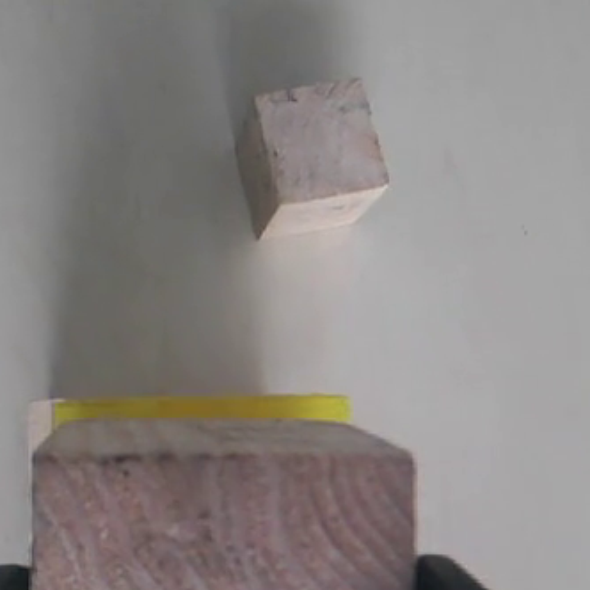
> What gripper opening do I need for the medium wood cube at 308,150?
approx. 5.2 centimeters
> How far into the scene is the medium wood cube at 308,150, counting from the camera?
approx. 29.2 centimeters
